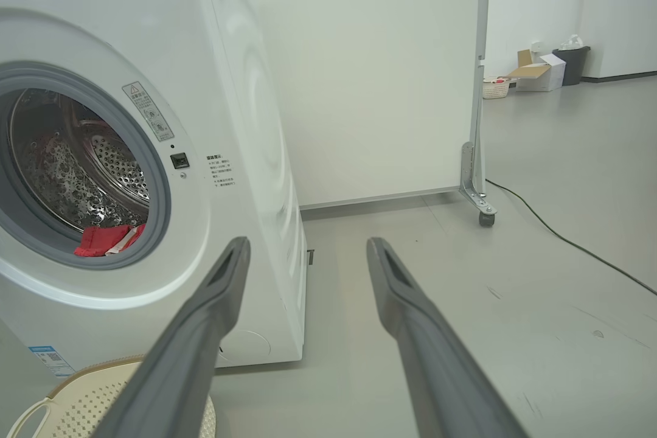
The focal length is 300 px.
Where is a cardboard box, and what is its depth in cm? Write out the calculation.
Position in the image: (541, 75)
Edges: (515, 69), (563, 77)
Size in the image = √((563 − 515)² + (77 − 69)²) = 49 px
Physical size ≈ 32.8 cm
Depth = focal length × physical size / size in the image = 300 × 32.8 / 49 = 200.8 cm
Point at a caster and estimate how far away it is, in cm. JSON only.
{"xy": [484, 218], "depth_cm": 85.1}
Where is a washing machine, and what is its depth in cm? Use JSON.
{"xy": [76, 64], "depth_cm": 34.0}
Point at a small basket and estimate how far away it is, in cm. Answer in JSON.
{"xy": [495, 90], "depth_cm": 215.5}
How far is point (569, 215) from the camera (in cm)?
83.0
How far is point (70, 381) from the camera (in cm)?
48.7
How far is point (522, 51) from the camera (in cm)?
221.2
